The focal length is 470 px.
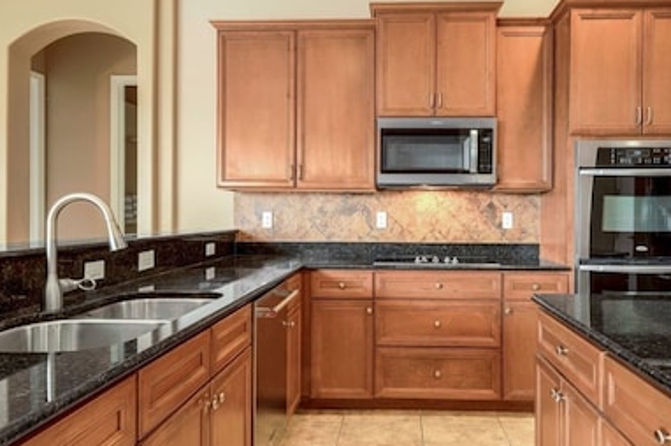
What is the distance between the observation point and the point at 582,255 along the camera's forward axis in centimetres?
269

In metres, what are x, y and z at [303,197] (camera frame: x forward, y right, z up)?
(3.54, -0.22, 0.19)

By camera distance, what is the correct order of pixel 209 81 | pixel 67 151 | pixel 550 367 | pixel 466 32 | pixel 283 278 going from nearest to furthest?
pixel 550 367
pixel 283 278
pixel 466 32
pixel 209 81
pixel 67 151

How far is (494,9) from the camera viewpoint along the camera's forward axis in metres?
2.91

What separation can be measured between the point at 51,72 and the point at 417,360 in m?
4.44

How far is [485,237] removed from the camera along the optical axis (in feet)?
11.0

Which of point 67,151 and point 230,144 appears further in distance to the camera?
point 67,151

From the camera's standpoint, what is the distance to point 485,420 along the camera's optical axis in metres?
2.80

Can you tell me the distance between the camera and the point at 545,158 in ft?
9.83

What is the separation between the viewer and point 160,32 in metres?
3.63

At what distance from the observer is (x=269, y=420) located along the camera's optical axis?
2.26 m

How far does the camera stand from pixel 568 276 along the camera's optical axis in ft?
8.95

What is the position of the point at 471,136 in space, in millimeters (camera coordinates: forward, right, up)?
(2945, 894, 564)

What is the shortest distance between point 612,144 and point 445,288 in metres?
1.33

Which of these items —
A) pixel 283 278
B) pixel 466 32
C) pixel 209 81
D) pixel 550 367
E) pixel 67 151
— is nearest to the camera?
pixel 550 367

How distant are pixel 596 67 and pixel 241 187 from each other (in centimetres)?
240

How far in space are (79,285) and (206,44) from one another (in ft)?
7.91

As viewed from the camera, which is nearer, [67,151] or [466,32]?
[466,32]

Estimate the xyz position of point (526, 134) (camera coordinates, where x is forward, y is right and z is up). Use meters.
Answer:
(3.03, 1.30, 0.60)

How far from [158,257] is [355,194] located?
148 cm

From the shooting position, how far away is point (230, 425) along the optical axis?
1.75 meters

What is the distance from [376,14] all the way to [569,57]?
4.10 ft
